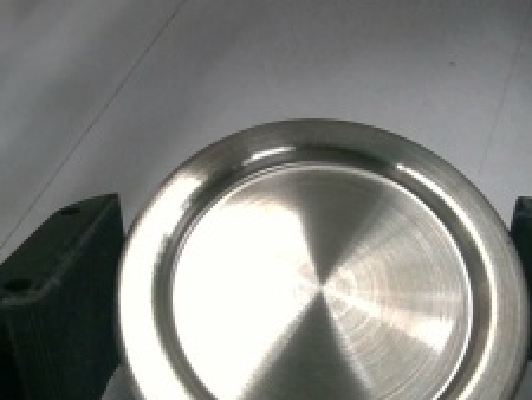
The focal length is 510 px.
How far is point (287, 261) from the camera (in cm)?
9.2
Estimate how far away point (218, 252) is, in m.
0.09
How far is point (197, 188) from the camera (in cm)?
9.4
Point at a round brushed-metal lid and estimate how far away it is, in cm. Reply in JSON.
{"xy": [322, 297], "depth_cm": 9.0}
